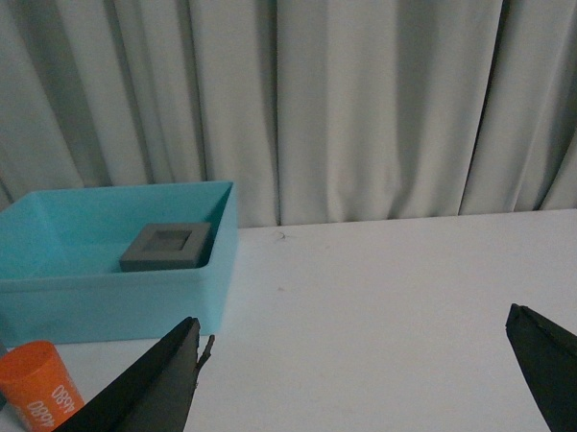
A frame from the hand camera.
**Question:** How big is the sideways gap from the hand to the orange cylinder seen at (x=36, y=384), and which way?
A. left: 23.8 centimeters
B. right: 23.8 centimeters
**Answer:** A

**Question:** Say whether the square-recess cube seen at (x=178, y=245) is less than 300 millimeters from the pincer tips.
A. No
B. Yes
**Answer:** A

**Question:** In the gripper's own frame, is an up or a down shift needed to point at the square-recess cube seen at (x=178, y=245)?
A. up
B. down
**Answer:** B

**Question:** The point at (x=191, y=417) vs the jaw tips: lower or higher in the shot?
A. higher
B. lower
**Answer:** B

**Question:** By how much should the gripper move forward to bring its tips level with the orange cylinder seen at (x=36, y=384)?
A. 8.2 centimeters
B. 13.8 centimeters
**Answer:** B

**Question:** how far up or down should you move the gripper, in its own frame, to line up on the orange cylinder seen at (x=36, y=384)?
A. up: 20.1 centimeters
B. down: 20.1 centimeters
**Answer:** B

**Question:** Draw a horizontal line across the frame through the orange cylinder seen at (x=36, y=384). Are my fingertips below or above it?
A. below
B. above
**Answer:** B

